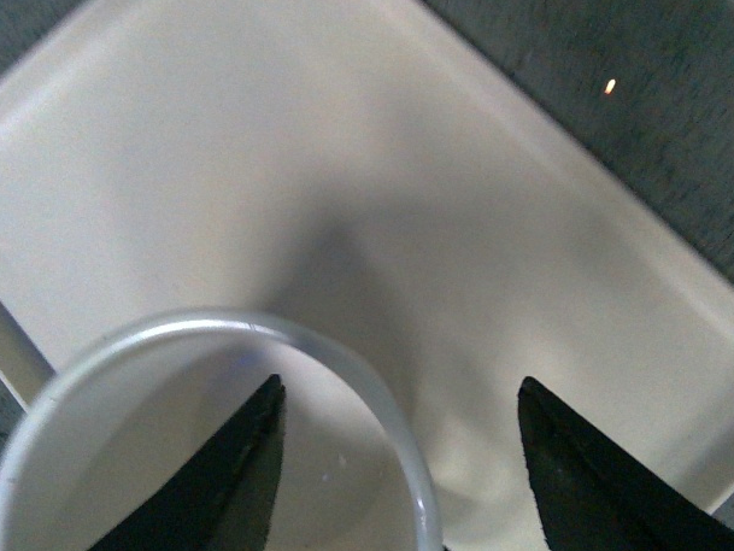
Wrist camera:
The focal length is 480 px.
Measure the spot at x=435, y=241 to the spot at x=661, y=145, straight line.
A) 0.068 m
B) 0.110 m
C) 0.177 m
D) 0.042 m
B
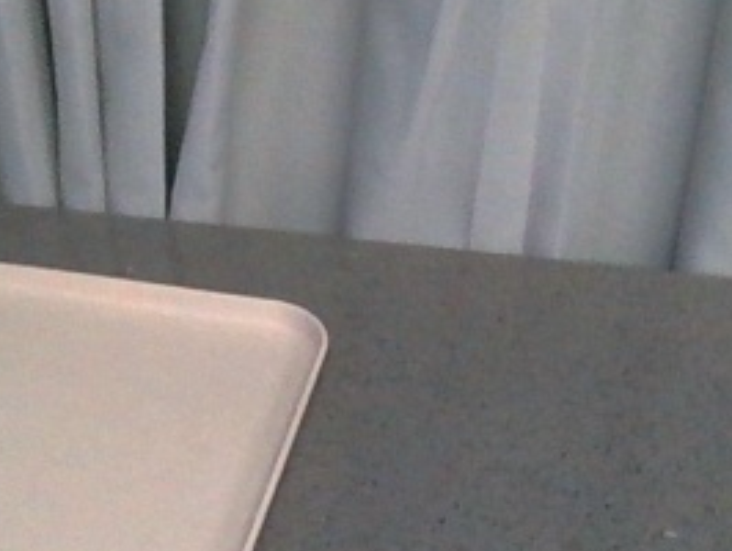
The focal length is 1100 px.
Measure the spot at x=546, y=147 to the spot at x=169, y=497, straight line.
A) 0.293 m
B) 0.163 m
A
